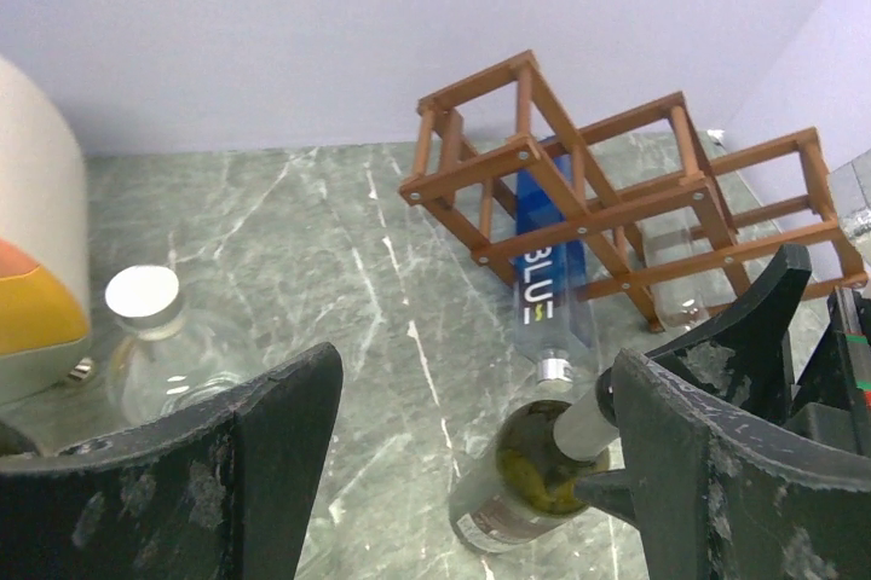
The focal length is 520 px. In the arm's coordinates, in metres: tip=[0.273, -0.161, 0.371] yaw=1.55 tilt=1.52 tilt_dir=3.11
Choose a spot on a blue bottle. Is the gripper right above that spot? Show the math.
Blue bottle: pixel (553, 331)
Going straight down, the gripper lands at: (372, 560)
Error right in the image ≈ 0.130 m
Error up in the image ≈ 0.183 m
Image right, in the arm's axes = (cos(yaw), sin(yaw)) = (cos(1.55), sin(1.55)) = (0.021, 1.000)
Image up, in the arm's axes = (-sin(yaw), cos(yaw)) = (-1.000, 0.021)
Move = error right * image right + error up * image up = 0.130 * (0.021, 1.000) + 0.183 * (-1.000, 0.021) = (-0.180, 0.134) m
Goal = tip + move = (0.273, -0.161) + (-0.180, 0.134) = (0.093, -0.027) m
Length of the move = sqrt((-0.180)^2 + 0.134^2) = 0.224 m
Lined up (within 0.02 m)? 0.224 >= 0.02, so no
